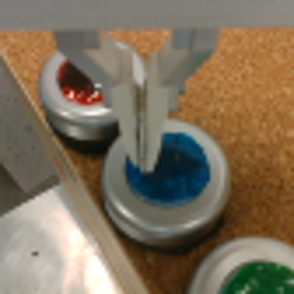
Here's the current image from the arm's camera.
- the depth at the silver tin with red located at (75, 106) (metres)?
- 0.21 metres.
